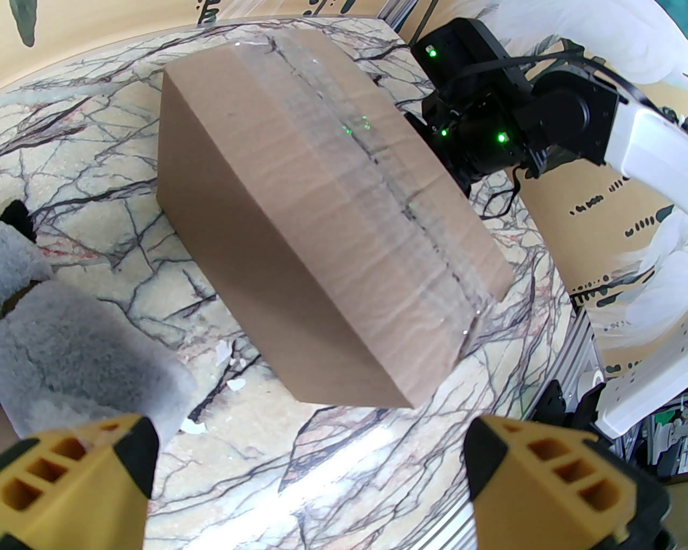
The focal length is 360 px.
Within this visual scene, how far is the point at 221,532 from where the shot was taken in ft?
0.77

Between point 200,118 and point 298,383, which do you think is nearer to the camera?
point 200,118

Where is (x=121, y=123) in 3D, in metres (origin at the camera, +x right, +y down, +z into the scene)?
(-0.202, -0.149, 0.319)

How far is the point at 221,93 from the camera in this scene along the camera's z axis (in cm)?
17.2

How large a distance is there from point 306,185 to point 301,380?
0.502ft

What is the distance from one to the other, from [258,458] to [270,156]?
0.803 feet

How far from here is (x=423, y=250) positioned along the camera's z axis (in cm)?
18.5

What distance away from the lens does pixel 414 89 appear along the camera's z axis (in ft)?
1.73

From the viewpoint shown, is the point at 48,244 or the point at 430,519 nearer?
the point at 48,244

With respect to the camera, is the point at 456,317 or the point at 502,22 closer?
the point at 456,317

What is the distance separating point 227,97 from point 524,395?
50.8 centimetres

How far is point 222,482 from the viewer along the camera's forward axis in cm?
25.4

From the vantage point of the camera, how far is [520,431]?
0.236ft

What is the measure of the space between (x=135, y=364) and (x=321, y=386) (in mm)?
127

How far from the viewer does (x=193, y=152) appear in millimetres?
190

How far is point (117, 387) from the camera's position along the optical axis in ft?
0.47

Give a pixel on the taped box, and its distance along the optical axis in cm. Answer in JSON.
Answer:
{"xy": [321, 215], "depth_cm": 17.2}

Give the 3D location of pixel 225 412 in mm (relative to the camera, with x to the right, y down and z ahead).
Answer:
(-73, 125, 278)
